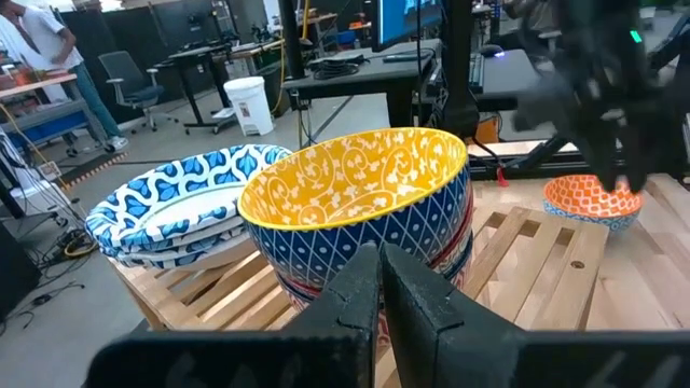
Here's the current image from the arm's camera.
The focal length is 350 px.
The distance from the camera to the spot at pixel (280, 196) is 22.1 centimetres.
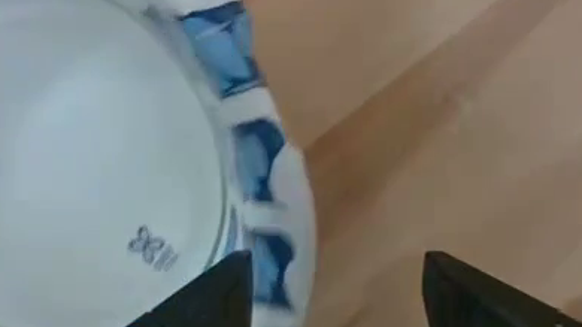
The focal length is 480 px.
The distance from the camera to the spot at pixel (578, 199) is 13.7 centimetres.
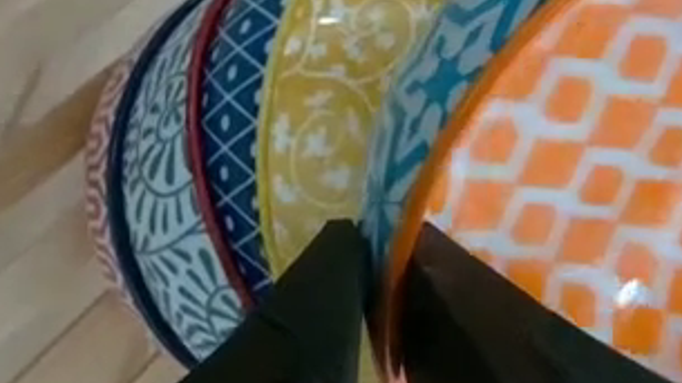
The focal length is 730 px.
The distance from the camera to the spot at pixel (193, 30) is 15.9 centimetres.
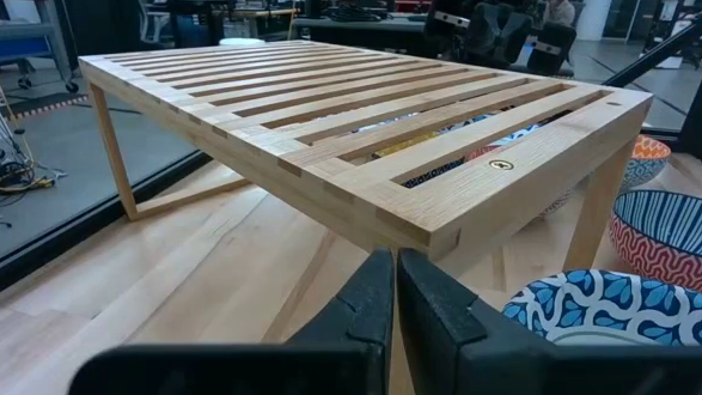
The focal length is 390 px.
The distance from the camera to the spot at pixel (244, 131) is 18.6 centimetres.
